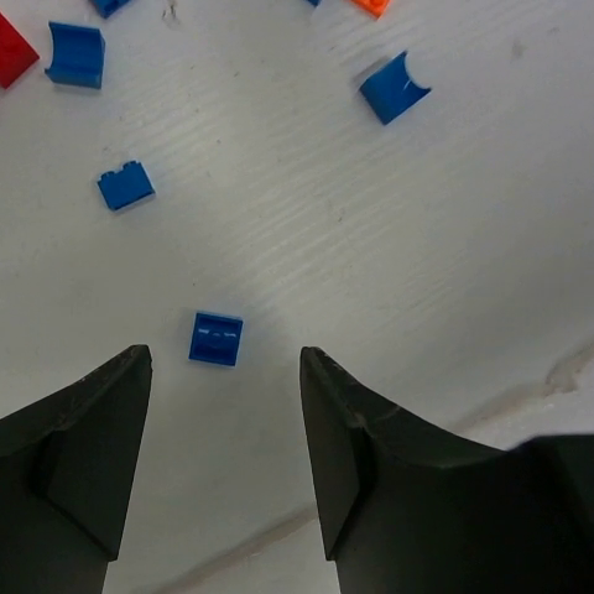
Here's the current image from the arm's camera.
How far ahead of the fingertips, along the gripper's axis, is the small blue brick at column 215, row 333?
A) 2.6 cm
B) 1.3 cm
B)
